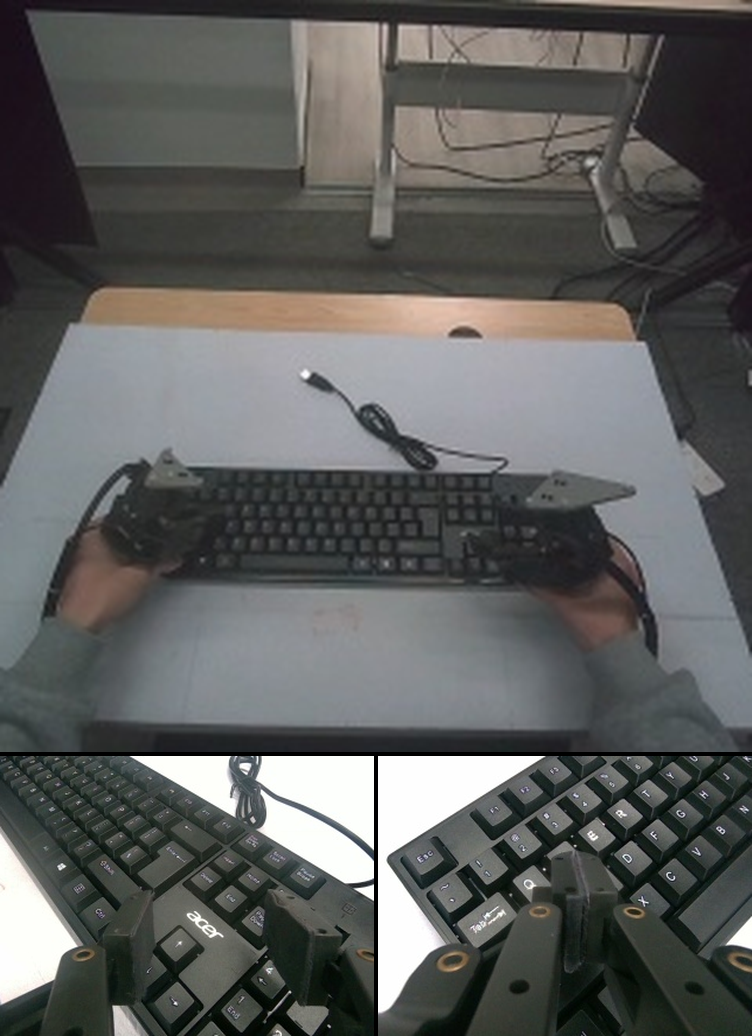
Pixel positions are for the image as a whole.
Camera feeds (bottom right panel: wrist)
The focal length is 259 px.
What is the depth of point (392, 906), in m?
0.125
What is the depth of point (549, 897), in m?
0.094
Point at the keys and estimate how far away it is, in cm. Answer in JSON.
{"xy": [658, 821], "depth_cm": 12.3}
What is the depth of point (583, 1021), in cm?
9.5
